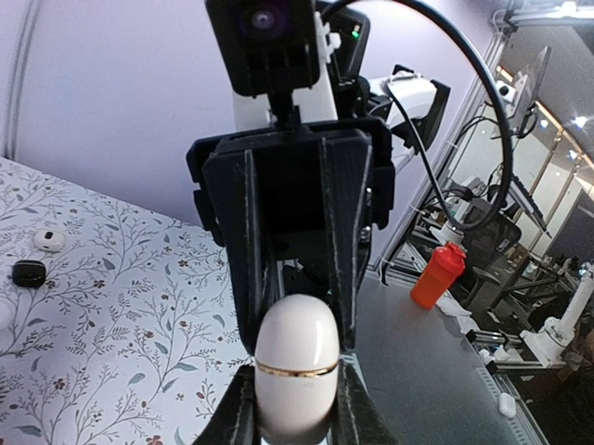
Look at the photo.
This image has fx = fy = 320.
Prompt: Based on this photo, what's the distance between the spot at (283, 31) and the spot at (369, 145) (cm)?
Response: 6 cm.

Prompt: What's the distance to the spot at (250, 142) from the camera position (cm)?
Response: 14 cm.

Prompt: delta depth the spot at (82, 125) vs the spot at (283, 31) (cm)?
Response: 49 cm.

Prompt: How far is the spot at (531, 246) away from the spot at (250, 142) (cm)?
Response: 449 cm.

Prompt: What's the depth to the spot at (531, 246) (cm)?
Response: 334 cm.

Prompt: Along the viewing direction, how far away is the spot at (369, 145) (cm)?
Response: 12 cm.

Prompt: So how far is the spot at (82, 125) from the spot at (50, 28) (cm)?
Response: 25 cm.

